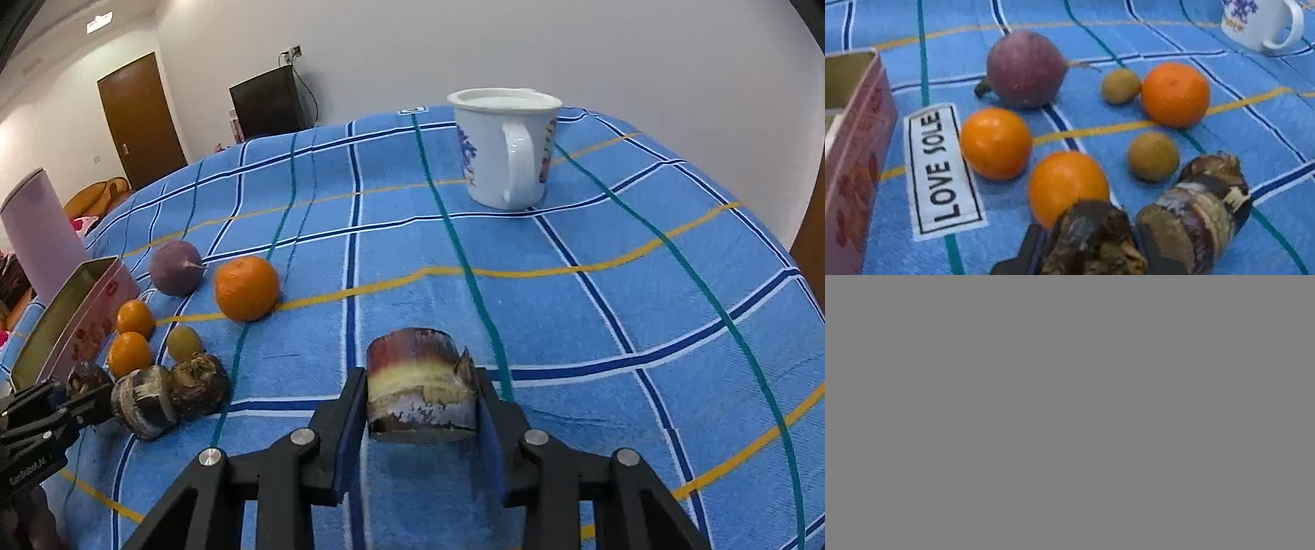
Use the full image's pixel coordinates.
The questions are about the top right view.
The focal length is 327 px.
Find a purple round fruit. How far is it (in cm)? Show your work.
Pixel: (1026, 67)
Edge pixels: (996, 95), (1055, 45)
Apparent size = sqrt((1055 - 996)**2 + (95 - 45)**2) = 77 px
Real size ~ 4.6 cm
Distance from the camera = focal length * real size / apparent size = 327 * 4.6 / 77 = 19.5 cm
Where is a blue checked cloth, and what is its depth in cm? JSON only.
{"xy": [1285, 266], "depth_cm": 14.2}
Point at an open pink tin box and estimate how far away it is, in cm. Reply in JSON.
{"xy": [847, 171], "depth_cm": 11.7}
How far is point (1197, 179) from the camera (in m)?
0.139
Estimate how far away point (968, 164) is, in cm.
16.8
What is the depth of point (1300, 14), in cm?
28.4
